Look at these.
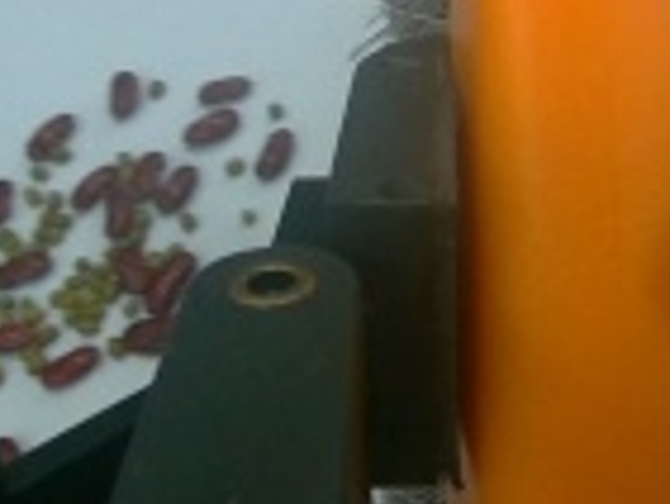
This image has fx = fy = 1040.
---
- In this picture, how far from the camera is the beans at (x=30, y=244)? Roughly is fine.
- In camera coordinates, the beans at (x=30, y=244) has a depth of 29 cm.
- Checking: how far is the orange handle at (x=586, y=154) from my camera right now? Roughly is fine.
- The orange handle at (x=586, y=154) is at a depth of 7 cm.
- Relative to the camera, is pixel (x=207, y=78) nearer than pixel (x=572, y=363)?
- No.
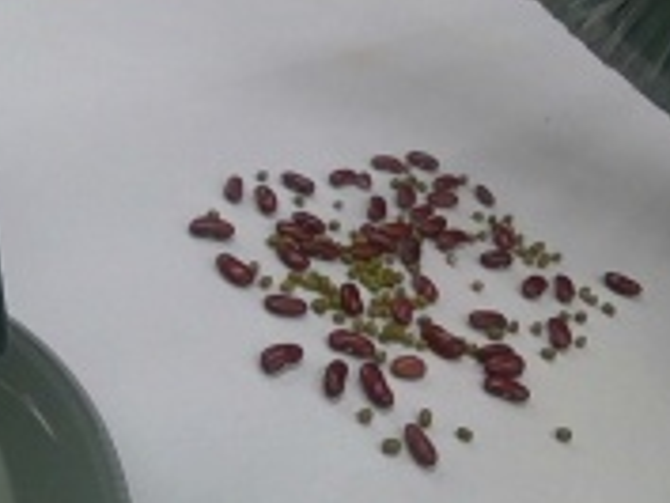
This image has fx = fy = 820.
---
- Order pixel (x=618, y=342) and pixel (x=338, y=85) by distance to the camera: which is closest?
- Comparing pixel (x=618, y=342) and pixel (x=338, y=85), the smaller distance from the camera belongs to pixel (x=618, y=342).
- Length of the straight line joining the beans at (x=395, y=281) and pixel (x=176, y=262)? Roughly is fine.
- The distance from the beans at (x=395, y=281) to pixel (x=176, y=262) is 9 cm.
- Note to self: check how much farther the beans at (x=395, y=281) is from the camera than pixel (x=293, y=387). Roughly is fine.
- Subtracting the depth of pixel (x=293, y=387) from that of the beans at (x=395, y=281) gives 5 cm.
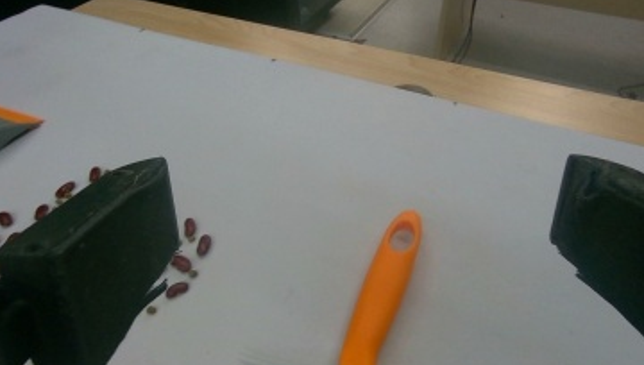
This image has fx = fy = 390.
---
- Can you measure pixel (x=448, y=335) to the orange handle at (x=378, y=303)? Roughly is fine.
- In the real scene, pixel (x=448, y=335) and the orange handle at (x=378, y=303) are separated by 4 cm, point to point.
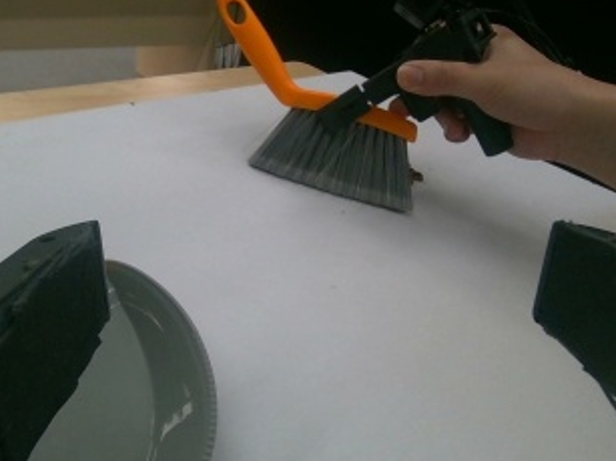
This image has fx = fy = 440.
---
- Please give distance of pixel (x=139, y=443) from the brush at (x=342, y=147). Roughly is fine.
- The vector from pixel (x=139, y=443) to the brush at (x=342, y=147) has a length of 27 cm.
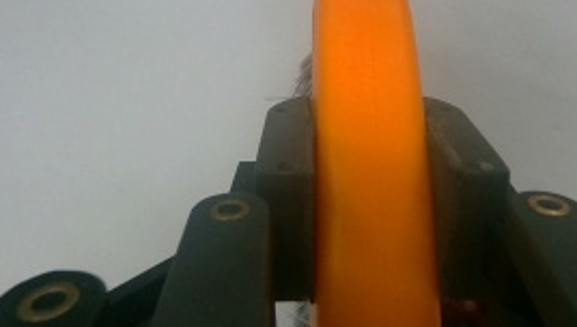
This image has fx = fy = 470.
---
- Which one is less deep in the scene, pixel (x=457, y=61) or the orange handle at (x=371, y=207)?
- Between pixel (x=457, y=61) and the orange handle at (x=371, y=207), the one more in the foreground is the orange handle at (x=371, y=207).
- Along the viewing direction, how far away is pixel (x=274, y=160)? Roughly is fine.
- The z-distance from the camera to pixel (x=274, y=160) is 8 cm.
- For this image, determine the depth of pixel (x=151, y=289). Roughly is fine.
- The depth of pixel (x=151, y=289) is 7 cm.
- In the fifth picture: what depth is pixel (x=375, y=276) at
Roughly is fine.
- From the lens, pixel (x=375, y=276) is about 8 cm away.
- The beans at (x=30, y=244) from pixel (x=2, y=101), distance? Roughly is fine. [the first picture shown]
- A string stretched from the beans at (x=30, y=244) to pixel (x=2, y=101) would measure 6 cm.
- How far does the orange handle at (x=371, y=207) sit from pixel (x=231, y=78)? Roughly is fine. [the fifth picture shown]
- The segment joining pixel (x=231, y=78) and the orange handle at (x=371, y=207) has a length of 12 cm.
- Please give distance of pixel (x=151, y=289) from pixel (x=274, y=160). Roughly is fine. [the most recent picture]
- Between pixel (x=151, y=289) and pixel (x=274, y=160), the distance is 3 cm.
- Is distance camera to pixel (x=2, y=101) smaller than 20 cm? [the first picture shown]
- No.
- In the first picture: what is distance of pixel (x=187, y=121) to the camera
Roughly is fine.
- The depth of pixel (x=187, y=121) is 30 cm.
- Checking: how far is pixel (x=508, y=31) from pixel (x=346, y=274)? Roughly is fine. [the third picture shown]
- Between pixel (x=508, y=31) and pixel (x=346, y=274), the distance is 167 cm.
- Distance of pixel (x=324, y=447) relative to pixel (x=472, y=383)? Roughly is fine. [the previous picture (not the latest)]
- Taking depth into account, pixel (x=472, y=383) and pixel (x=324, y=447) are 10 cm apart.
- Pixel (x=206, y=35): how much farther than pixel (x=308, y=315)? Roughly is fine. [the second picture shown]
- The range offset of pixel (x=206, y=35) beyond pixel (x=308, y=315) is 15 cm.
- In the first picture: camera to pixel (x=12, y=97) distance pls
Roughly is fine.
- Looking through the camera, pixel (x=12, y=97) is about 32 cm away.
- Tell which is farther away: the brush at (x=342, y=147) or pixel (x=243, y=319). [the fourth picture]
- In terms of distance to the camera, between the brush at (x=342, y=147) and pixel (x=243, y=319) the larger belongs to the brush at (x=342, y=147).
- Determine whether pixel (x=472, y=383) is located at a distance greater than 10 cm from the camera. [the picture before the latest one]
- Yes.
